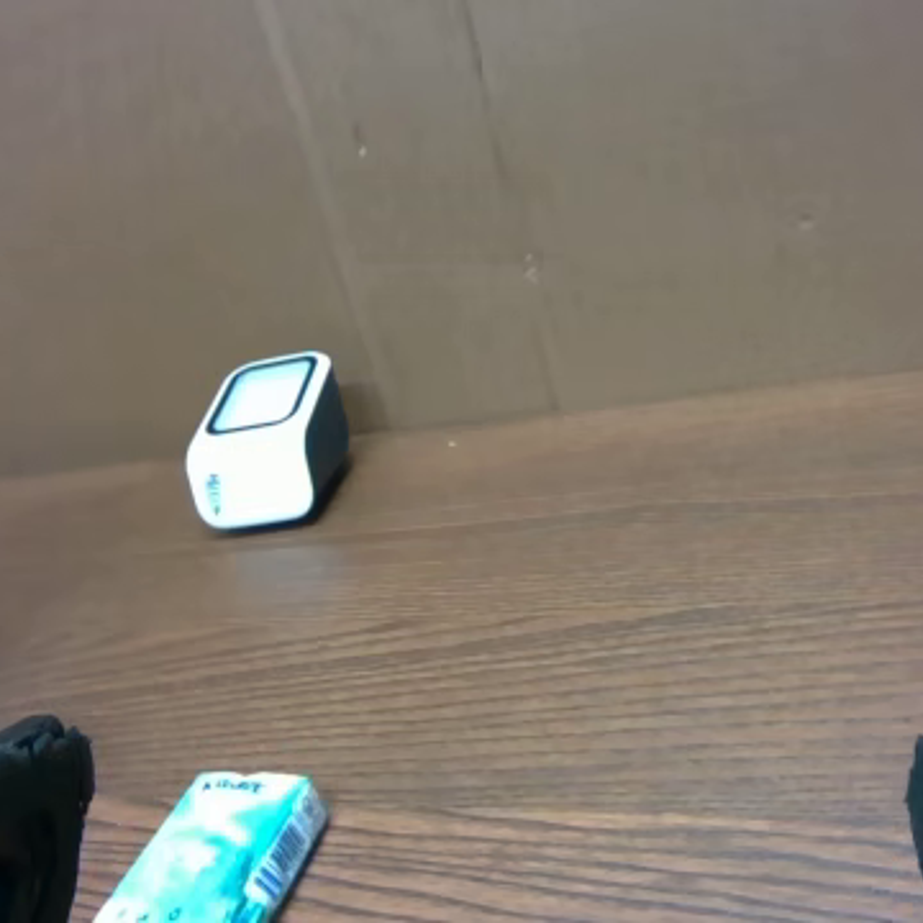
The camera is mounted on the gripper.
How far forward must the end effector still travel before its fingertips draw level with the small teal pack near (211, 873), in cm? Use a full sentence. Projected onto the approach axis, the distance from the fingertips to the small teal pack near (211, 873) comes to 13.1 centimeters.
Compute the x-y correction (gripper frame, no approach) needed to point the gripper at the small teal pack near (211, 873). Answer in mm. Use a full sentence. It's 108 millimeters left and 182 millimeters down in the gripper's frame.
